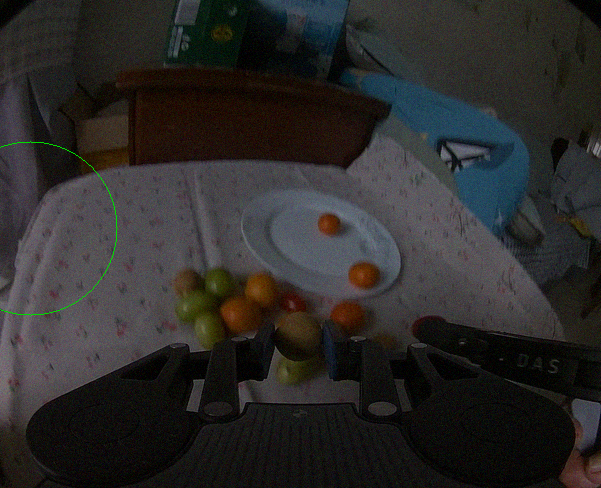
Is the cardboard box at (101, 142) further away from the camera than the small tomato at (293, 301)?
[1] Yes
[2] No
[1] Yes
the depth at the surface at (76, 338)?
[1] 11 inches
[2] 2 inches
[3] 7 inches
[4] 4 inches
[3] 7 inches
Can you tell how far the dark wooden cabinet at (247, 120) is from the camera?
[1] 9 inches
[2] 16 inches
[2] 16 inches
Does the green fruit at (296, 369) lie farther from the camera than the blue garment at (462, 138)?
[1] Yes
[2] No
[2] No
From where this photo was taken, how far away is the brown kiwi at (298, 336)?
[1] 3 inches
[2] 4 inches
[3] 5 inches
[3] 5 inches
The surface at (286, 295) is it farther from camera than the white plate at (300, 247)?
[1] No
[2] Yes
[1] No
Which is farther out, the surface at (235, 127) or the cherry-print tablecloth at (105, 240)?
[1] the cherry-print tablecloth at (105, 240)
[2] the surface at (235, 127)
[2] the surface at (235, 127)
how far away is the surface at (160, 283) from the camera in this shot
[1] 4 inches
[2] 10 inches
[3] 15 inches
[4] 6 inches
[2] 10 inches
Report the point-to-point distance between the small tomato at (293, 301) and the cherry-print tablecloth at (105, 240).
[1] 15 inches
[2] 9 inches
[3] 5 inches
[2] 9 inches
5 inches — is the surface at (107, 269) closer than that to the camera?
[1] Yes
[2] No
[2] No
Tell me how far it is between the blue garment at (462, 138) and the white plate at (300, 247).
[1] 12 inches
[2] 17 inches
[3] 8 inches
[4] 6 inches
[1] 12 inches
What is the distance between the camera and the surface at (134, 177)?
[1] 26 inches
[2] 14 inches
[2] 14 inches
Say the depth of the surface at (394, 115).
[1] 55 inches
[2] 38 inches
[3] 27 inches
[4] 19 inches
[4] 19 inches
